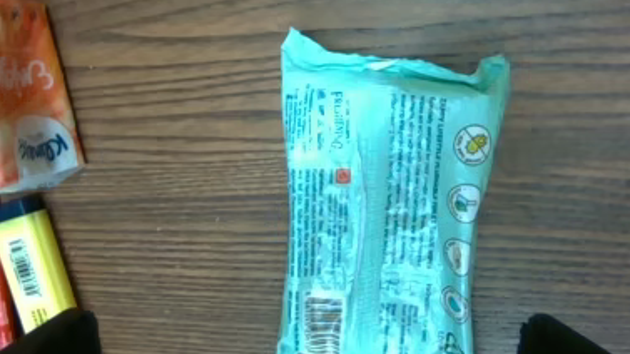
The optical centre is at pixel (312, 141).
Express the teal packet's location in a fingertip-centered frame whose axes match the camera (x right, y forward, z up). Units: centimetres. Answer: (2.7, 8.5, 4.2)
